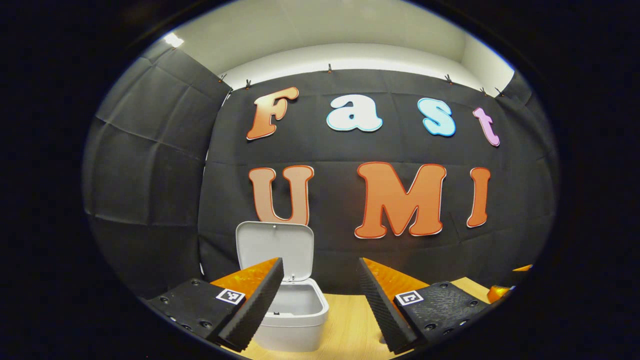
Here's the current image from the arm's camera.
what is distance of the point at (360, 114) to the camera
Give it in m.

0.671

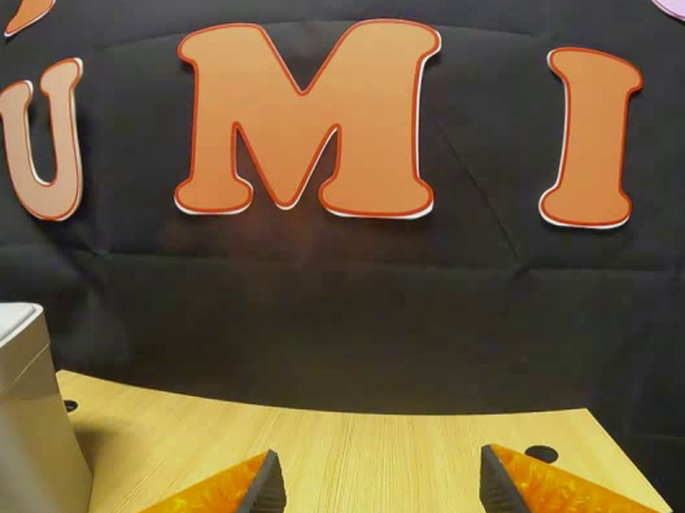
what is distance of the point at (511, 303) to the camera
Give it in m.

0.570

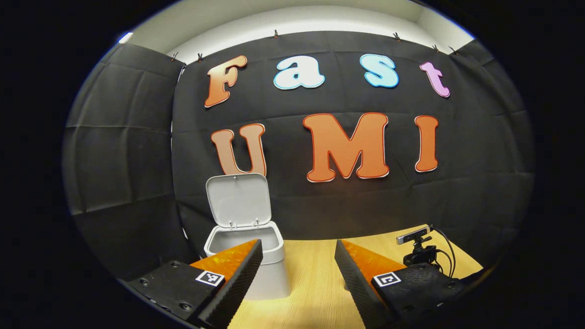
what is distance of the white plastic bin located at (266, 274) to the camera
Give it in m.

0.347

